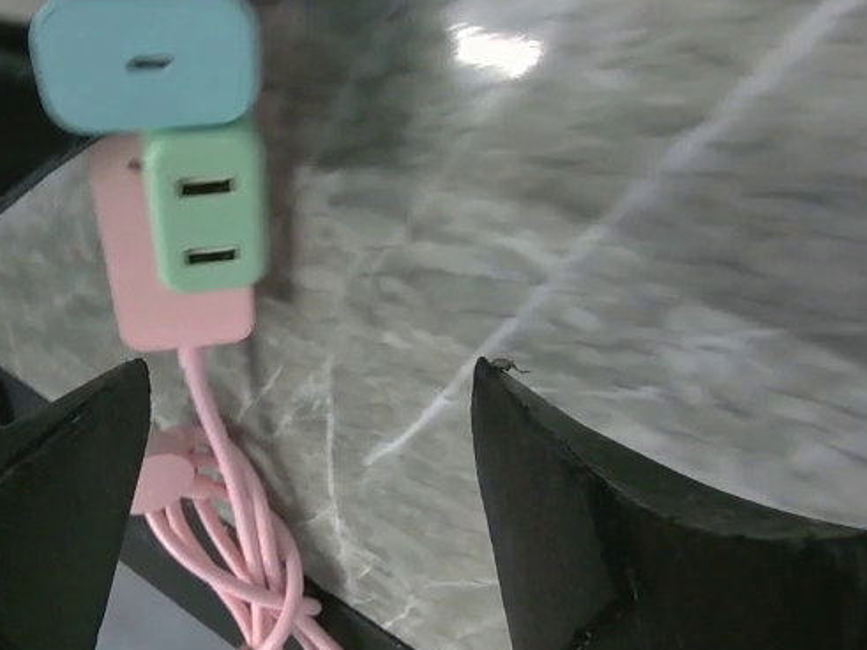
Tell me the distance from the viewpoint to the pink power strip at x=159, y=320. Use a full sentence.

The camera is separated from the pink power strip at x=159, y=320 by 8.6 inches.

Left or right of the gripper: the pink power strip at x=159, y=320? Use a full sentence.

To grasp the pink power strip at x=159, y=320, the jaws have to slide left.

